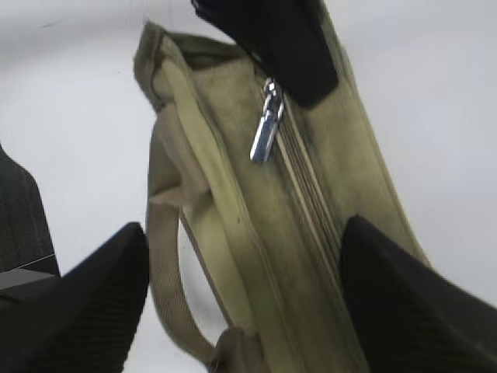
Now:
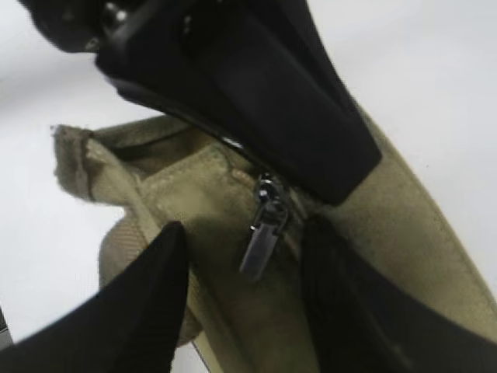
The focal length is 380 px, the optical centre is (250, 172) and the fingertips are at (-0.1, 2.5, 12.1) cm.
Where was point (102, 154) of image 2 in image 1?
[171, 47]
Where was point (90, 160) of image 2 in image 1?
[160, 51]
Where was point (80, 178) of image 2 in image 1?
[148, 66]
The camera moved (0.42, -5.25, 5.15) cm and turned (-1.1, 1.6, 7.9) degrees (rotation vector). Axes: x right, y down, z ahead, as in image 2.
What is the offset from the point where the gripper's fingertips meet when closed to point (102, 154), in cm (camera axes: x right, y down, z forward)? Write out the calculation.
In image 1: (171, 47)
Lens distortion: small
With the camera's turn undone = (171, 47) rotated by (1.1, -1.6, -7.9) degrees = (142, 51)
Shift in y = 51 − 154 = -103 px
Pixels from centre = 51 − 172 = -121 px
Depth = (focal length × move down − pixels from centre × move ahead) / shift = (380 × (-5.25) − (-121) × 5.15) / (-103) = (-1995 − (-623.15)) / (-103) = -1371.85 / (-103) = 13.3 cm
Right of the camera = (x − centre x) × depth / focal length = (102 − 250) × 13.3 / 380 = -5.2 cm
Down from the camera = (y − centre y) × depth / focal length = (154 − 172) × 13.3 / 380 = -0.6 cm
From the fingertips = (right, down, depth) − fingertips = (-5.2, -0.6, 13.3) − (-0.1, 2.5, 12.1) = (-5.1, -3.1, 1.2) cm
Would closing now pinch that exact spot? no
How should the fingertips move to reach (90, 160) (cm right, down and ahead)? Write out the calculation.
In image 1: (160, 51)
Lens distortion: small
With the camera's turn undone = (160, 51) rotated by (1.1, -1.6, -7.9) degrees = (132, 56)
Shift in y = 56 − 160 = -104 px
Pixels from centre = 56 − 172 = -116 px
Depth = (focal length × move down − pixels from centre × move ahead) / shift = (380 × (-5.25) − (-116) × 5.15) / (-104) = (-1995 − (-597.4)) / (-104) = -1397.6 / (-104) = 13.4 cm
Right of the camera = (x − centre x) × depth / focal length = (90 − 250) × 13.4 / 380 = -5.6 cm
Down from the camera = (y − centre y) × depth / focal length = (160 − 172) × 13.4 / 380 = -0.4 cm
From the fingertips = (right, down, depth) − fingertips = (-5.6, -0.4, 13.4) − (-0.1, 2.5, 12.1) = (-5.5, -2.9, 1.3) cm
Would closing now pinch that exact spot? no
